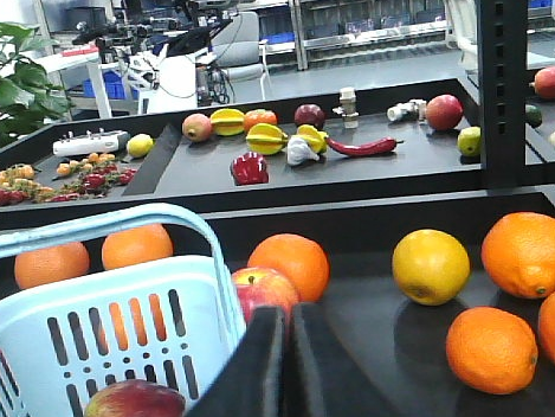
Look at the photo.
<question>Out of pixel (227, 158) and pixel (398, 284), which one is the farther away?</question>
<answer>Pixel (227, 158)</answer>
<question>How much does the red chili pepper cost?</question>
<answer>I can't tell its price from the photo.</answer>
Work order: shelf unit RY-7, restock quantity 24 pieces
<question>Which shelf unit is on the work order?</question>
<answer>Shelf unit RY-7</answer>
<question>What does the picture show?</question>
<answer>A pale basket with a handle stands in front of dark shelves holding oranges, apples and other fruit and vegetables, with a lab-like room behind.</answer>
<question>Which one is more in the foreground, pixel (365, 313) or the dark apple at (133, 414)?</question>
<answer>The dark apple at (133, 414)</answer>
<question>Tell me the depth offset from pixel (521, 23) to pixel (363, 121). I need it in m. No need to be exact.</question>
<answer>0.76 meters</answer>
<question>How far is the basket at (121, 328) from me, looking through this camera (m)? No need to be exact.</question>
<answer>0.52 meters</answer>
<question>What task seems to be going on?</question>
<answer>Picking produce into a basket</answer>
